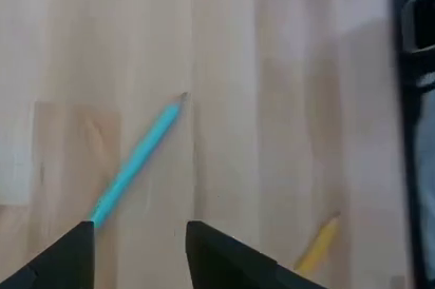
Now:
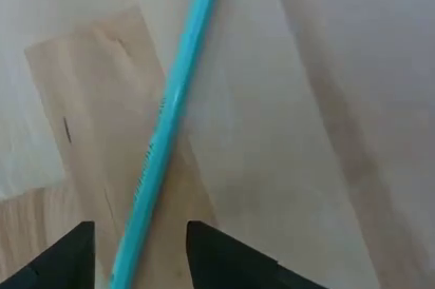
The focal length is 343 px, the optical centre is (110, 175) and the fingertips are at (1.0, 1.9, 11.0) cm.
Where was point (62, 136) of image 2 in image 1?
[37, 174]
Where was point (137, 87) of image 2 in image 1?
[102, 163]
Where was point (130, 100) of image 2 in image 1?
[93, 170]
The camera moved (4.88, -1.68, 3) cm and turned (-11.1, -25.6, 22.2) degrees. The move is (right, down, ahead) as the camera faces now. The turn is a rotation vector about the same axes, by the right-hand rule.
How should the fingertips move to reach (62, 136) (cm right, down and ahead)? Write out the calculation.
Match in image 1: (37, 174)
Lens distortion: small
Corrected for the turn = (37, 174) rotated by (11.1, 25.6, -22.2) degrees = (181, 105)
Disparity in x = 181 - 62 = 119 px
Pixels from centre = 181 - 110 = 71 px
Depth = (focal length * move right - pixels from centre * move ahead) / disparity = (343 * 4.88 - 71 * 3) / 119 = (1673.84 - 213) / 119 = 1460.84 / 119 = 12.3 cm
Right of the camera = (x - centre x) * depth / focal length = (62 - 110) * 12.3 / 343 = -1.7 cm
Down from the camera = (y - centre y) * depth / focal length = (136 - 175) * 12.3 / 343 = -1.4 cm
Offset = (right, down, depth) - fingertips = (-1.7, -1.4, 12.3) - (1.0, 1.9, 11.0) = (-2.7, -3.3, 1.3) cm
Between the fingers? no
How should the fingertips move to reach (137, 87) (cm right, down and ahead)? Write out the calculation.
Match in image 1: (102, 163)
Lens distortion: small
Corrected for the turn = (102, 163) rotated by (11.1, 25.6, -22.2) degrees = (244, 64)
Disparity in x = 244 - 137 = 107 px
Pixels from centre = 244 - 110 = 134 px
Depth = (focal length * move right - pixels from centre * move ahead) / disparity = (343 * 4.88 - 134 * 3) / 107 = (1673.84 - 402) / 107 = 1271.84 / 107 = 11.9 cm
Right of the camera = (x - centre x) * depth / focal length = (137 - 110) * 11.9 / 343 = 0.9 cm
Down from the camera = (y - centre y) * depth / focal length = (87 - 175) * 11.9 / 343 = -3.1 cm
Offset = (right, down, depth) - fingertips = (0.9, -3.1, 11.9) - (1.0, 1.9, 11.0) = (-0.1, -5.0, 0.9) cm
Between the fingers? no
